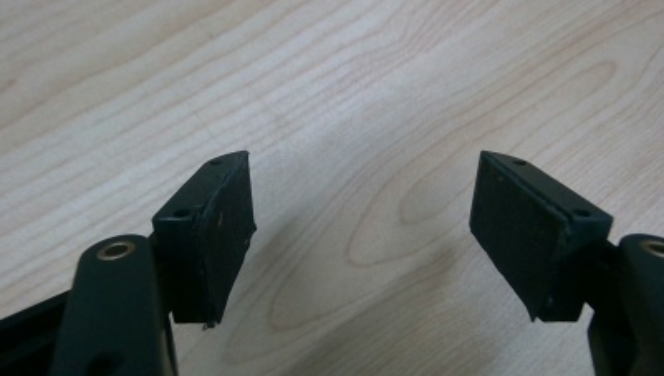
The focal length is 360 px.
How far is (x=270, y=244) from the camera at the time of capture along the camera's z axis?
0.387 ft

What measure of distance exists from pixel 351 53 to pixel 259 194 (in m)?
0.066

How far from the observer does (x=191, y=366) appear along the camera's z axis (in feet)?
0.353

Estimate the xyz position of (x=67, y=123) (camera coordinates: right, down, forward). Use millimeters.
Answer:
(-98, -24, 133)

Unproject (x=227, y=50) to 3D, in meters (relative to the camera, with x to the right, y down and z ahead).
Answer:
(-0.041, -0.054, 0.142)

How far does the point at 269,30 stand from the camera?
0.474 feet

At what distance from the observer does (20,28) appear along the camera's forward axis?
147mm

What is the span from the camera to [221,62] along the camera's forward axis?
0.140m

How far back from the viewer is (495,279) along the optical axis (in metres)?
0.113

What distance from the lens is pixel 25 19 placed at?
14.9 centimetres

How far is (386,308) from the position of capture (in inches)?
4.37

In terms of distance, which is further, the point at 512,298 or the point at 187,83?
the point at 187,83

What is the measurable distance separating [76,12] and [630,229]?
22.4 centimetres

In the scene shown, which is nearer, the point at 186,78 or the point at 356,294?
the point at 356,294

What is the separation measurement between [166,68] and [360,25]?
78 mm

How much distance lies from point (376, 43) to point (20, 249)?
14.4 centimetres

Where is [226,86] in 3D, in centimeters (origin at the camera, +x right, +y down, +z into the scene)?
(-4.0, -3.8, 13.7)

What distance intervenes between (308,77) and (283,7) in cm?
3.6

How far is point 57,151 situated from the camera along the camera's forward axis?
13.0 centimetres

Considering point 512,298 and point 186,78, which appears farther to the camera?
point 186,78

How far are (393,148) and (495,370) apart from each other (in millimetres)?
76
